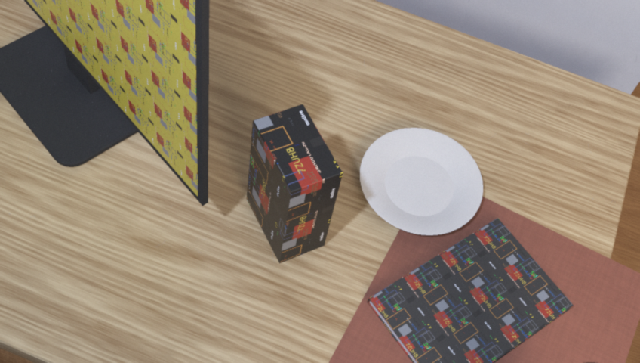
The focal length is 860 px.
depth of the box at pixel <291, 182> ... 920 mm
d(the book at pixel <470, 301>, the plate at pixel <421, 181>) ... 180 mm
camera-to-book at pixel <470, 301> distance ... 1050 mm
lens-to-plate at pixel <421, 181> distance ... 1144 mm
